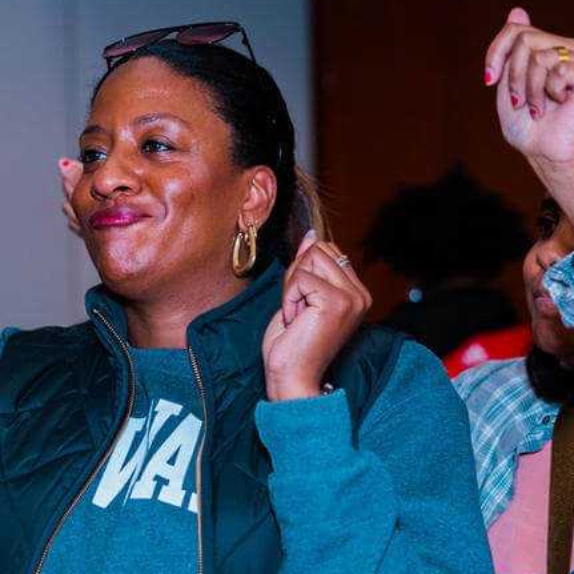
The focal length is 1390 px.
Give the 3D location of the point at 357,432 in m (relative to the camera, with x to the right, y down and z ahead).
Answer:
(0.08, 0.17, 1.60)

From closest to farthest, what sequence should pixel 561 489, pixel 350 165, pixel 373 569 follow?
pixel 373 569 → pixel 561 489 → pixel 350 165

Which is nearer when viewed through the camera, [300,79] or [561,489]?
[561,489]

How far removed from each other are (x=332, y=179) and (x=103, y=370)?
4.63 m

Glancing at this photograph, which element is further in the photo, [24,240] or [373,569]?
[24,240]

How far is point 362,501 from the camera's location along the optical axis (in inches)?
57.4

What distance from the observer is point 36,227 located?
5.33 meters

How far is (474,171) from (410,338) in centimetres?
422

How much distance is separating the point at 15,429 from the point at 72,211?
42cm

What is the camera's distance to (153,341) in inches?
72.2

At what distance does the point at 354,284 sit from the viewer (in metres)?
1.62

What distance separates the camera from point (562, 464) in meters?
1.84

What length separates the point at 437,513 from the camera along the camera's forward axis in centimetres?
154

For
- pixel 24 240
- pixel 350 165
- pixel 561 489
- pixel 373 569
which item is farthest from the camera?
pixel 350 165

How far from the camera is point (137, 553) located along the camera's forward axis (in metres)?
1.57

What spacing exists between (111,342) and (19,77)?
12.1 feet

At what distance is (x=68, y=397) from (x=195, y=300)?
213mm

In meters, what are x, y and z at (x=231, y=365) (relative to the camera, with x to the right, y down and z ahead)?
(-0.07, 0.10, 1.72)

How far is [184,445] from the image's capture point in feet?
5.44

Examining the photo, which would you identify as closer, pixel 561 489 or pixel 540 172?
pixel 540 172

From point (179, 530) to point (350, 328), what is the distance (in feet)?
0.99

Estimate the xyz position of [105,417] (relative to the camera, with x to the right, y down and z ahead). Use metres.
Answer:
(-0.22, 0.16, 1.70)

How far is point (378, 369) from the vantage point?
65.6 inches
